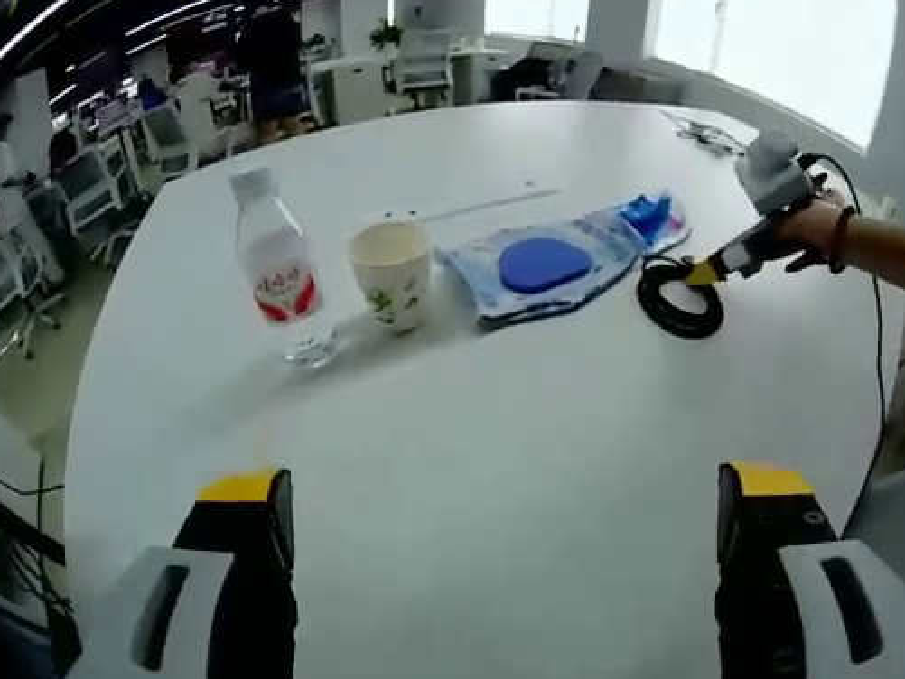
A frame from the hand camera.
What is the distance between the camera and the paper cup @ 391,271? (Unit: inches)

Roughly 11.1 inches.

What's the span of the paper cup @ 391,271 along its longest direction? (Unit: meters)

Roughly 0.095 meters.

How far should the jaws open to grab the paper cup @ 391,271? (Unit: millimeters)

Roughly 60 millimeters.

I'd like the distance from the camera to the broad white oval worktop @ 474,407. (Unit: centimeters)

Roughly 28.3 centimeters.

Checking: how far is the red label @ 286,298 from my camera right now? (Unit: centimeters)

Roughly 24.1 centimeters.

